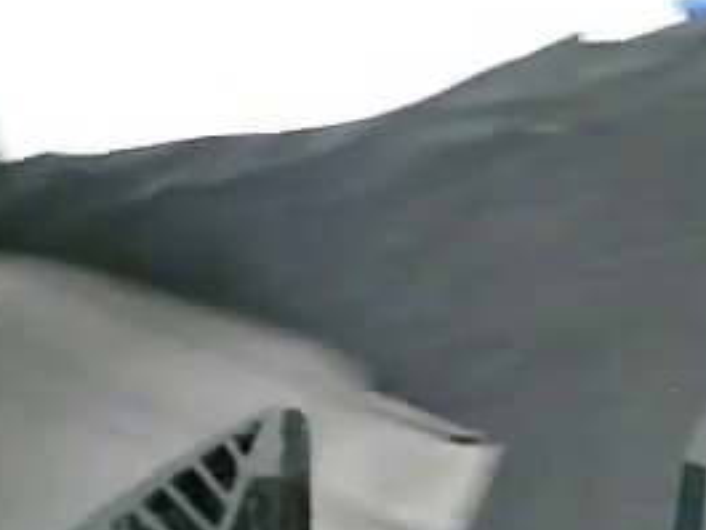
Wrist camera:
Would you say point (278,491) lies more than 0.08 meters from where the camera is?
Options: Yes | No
Yes

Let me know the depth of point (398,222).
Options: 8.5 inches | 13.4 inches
8.5 inches

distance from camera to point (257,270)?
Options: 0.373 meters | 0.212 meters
0.212 meters

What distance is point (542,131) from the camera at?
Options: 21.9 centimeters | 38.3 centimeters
21.9 centimeters

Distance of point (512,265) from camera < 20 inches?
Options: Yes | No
Yes

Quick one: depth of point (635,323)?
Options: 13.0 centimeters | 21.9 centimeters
21.9 centimeters

